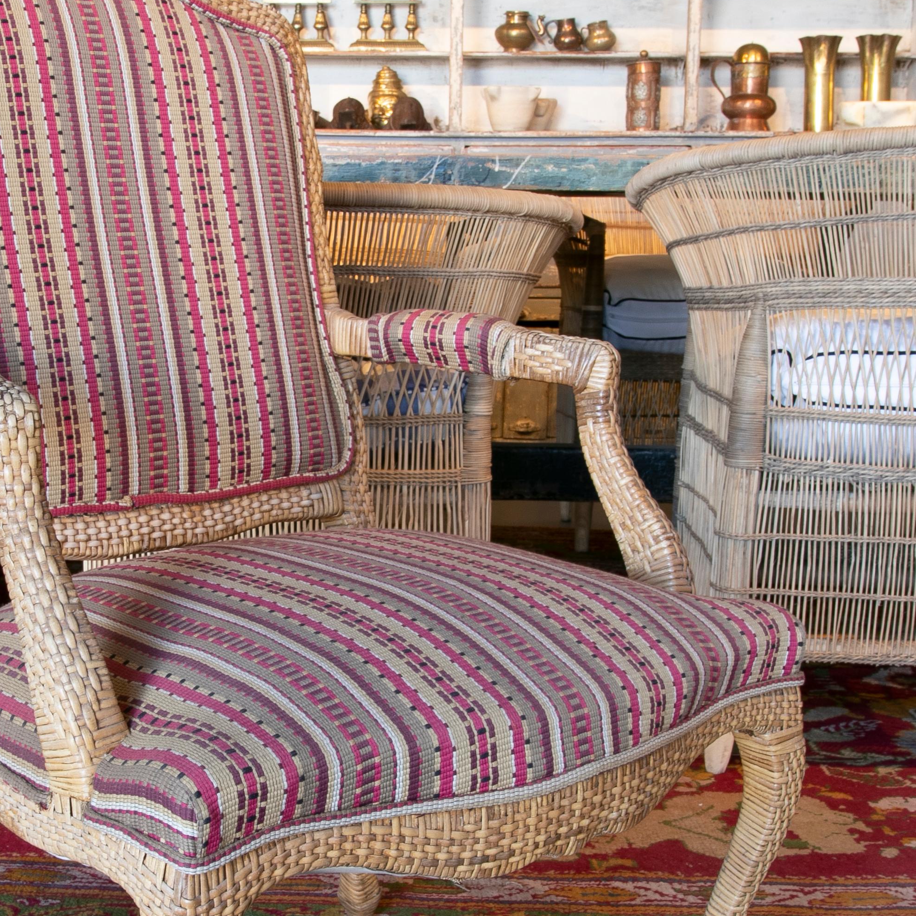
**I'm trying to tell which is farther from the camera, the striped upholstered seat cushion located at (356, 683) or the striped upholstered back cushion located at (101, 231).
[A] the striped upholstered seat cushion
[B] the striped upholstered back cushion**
B

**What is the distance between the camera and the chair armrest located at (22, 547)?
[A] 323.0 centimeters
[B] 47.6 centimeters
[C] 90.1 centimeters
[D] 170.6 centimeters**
D

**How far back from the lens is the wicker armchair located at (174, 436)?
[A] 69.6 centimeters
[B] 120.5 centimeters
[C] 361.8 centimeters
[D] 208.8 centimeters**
D

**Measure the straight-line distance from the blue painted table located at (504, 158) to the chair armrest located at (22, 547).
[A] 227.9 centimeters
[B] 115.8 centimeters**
A

